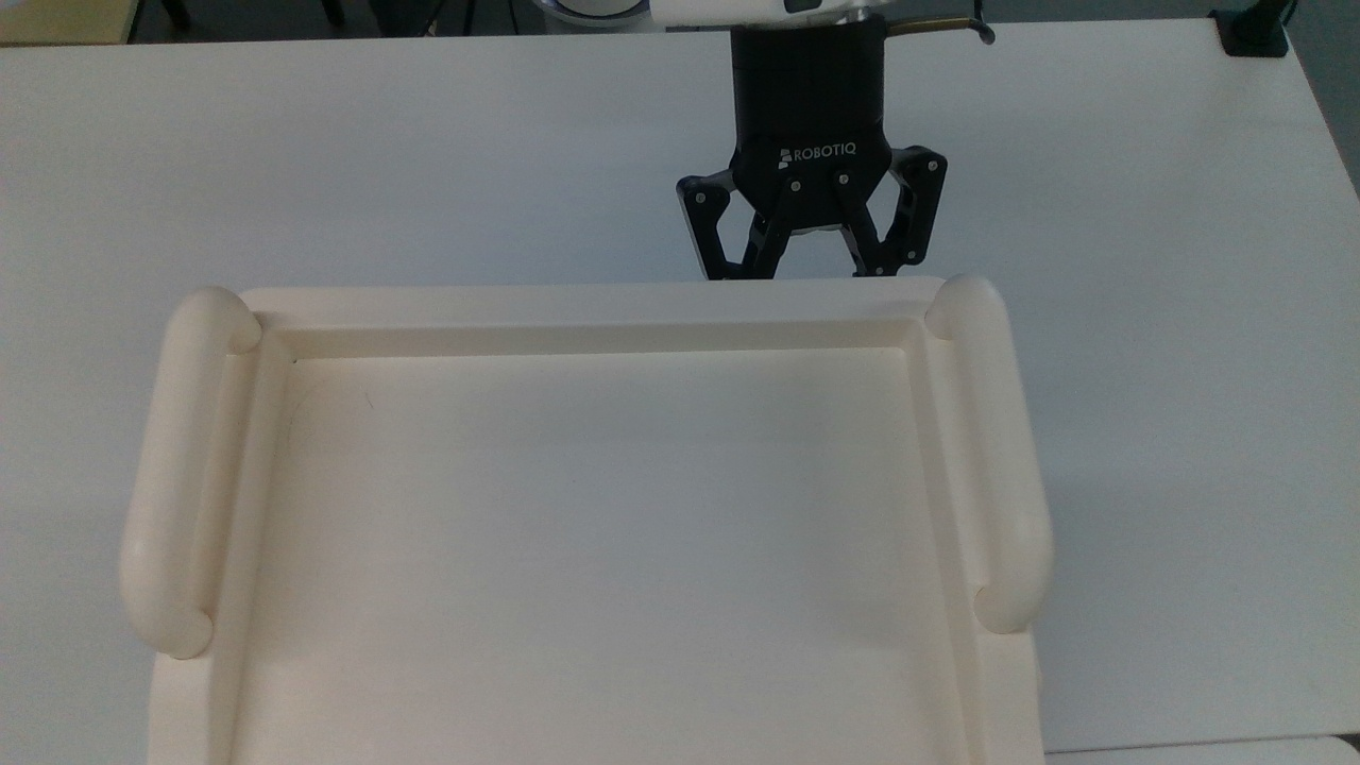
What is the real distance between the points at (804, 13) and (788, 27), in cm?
5.5
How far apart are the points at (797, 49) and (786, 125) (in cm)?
3.5
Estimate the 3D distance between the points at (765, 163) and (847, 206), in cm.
4.8
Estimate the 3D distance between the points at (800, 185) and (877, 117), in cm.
4.9
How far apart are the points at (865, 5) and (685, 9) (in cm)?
9.7
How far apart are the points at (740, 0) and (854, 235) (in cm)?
15.1
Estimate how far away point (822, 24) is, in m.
0.485
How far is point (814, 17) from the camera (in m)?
0.435
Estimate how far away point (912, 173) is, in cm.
49.8
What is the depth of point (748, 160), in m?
0.475
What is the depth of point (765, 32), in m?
0.480
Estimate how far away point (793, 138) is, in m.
0.474
